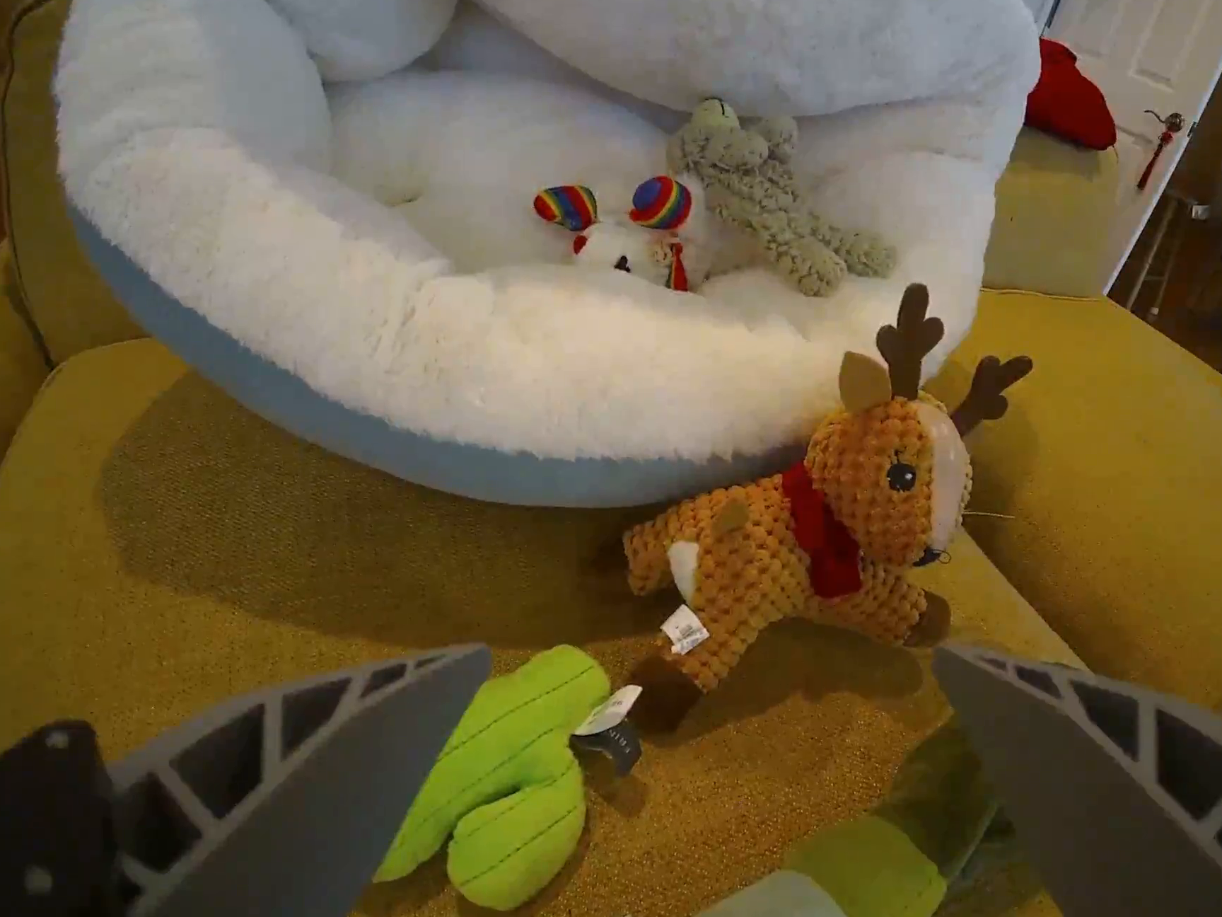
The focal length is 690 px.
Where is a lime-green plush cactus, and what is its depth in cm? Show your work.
Location: (501, 794)
Opposite edges: (459, 891), (584, 653)
Span in the image = sqrt((584 - 459)^2 + (891 - 653)^2) = 269 px
Real span: about 8.7 cm
Depth = focal length * real span / span in the image = 690 * 8.7 / 269 = 22.3 cm
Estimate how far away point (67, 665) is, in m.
0.229
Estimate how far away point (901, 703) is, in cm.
29.9
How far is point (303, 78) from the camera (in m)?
0.313
